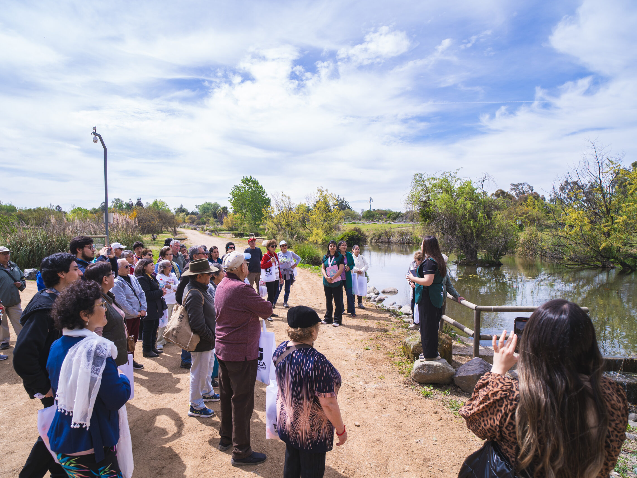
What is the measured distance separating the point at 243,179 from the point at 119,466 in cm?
5488

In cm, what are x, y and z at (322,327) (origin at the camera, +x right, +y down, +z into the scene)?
(8, 203, 797)

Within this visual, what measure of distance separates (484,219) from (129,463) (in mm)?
24687

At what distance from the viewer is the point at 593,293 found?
15164 mm

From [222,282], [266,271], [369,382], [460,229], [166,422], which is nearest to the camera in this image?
[222,282]

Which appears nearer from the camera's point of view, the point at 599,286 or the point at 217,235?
the point at 599,286

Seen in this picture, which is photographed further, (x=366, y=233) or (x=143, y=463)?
(x=366, y=233)

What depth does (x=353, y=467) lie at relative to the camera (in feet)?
11.6

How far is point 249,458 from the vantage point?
3.42m

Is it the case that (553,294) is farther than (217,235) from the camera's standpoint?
No

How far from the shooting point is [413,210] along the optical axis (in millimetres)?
26326

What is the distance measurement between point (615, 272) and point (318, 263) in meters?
16.6

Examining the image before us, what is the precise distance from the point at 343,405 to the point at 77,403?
3.51 metres

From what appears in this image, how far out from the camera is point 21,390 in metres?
4.90

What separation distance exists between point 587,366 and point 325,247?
24621 millimetres

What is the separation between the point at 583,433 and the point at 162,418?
4379 mm

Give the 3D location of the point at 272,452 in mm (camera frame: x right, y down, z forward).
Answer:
(-494, 2282, 3704)

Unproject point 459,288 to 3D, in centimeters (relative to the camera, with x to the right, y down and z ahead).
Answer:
(668, 236, 1676)

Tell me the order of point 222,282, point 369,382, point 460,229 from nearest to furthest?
point 222,282, point 369,382, point 460,229

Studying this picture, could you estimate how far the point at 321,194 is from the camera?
3020cm

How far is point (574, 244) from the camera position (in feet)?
71.1

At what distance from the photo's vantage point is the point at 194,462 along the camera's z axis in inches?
137

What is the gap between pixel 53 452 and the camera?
2233mm
